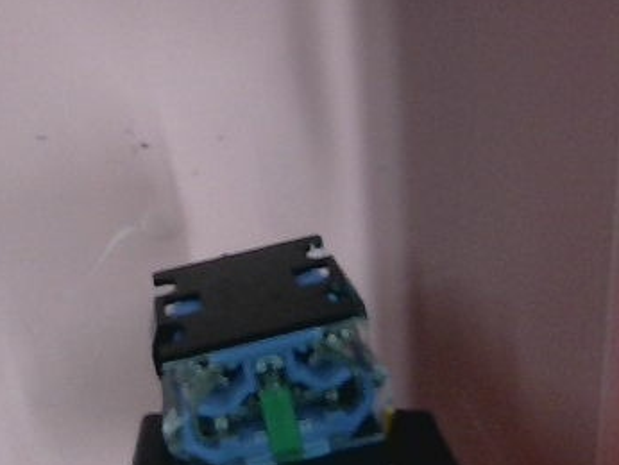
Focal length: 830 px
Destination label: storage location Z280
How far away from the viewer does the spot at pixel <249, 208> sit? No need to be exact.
about 186 mm
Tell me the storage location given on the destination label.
Z280
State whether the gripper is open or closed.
The gripper appears to be closed around an object, with dark finger parts showing on both sides of it.
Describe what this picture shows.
A blurry wrist-camera view shows a black, blue and clear electrical part with a green centre piece between dark gripper fingers, in front of pale pinkish surfaces.
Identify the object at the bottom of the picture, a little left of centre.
It looks like an electrical contact block, with a black top, a blue and clear body and a green piece in the middle.
